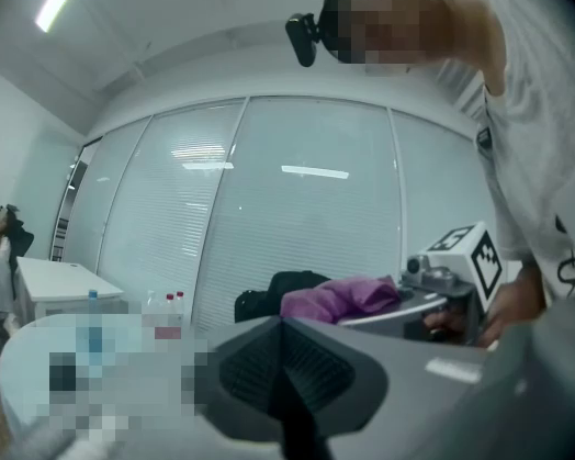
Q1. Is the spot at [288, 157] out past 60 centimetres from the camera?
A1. Yes.

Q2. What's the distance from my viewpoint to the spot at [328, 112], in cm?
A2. 106.5 centimetres.

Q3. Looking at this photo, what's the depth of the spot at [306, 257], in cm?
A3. 85.7 centimetres.

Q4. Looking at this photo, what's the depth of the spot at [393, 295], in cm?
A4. 13.8 centimetres.

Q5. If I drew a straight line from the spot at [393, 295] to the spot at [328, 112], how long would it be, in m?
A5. 1.322 metres.

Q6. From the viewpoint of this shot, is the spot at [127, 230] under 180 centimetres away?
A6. Yes.

